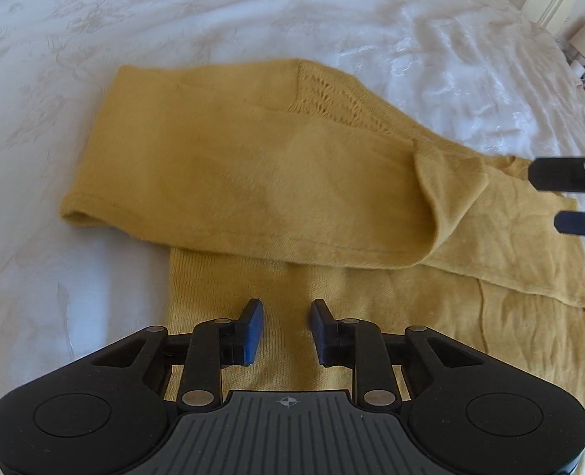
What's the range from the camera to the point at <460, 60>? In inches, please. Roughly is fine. 13
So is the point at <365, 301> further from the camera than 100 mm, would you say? Yes.
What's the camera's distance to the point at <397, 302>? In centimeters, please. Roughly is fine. 17
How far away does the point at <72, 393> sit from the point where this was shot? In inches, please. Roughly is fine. 2
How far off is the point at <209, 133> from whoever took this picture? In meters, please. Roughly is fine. 0.19
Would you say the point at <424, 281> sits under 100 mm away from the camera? No.
